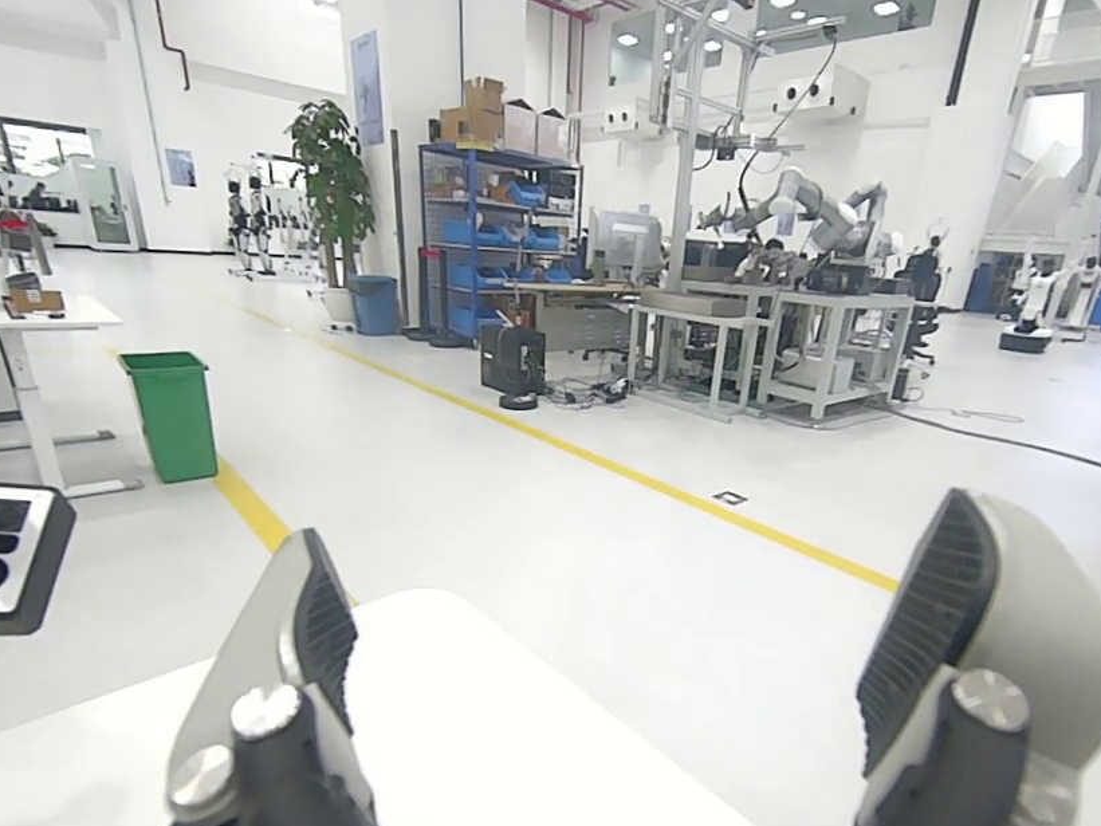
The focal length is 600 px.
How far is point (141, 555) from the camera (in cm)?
184.4
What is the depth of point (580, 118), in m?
6.27
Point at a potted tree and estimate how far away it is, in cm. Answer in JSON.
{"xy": [327, 149], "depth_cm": 460.8}
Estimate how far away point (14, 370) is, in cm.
211.0
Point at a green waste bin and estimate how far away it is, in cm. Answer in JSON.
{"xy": [172, 400], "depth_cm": 223.0}
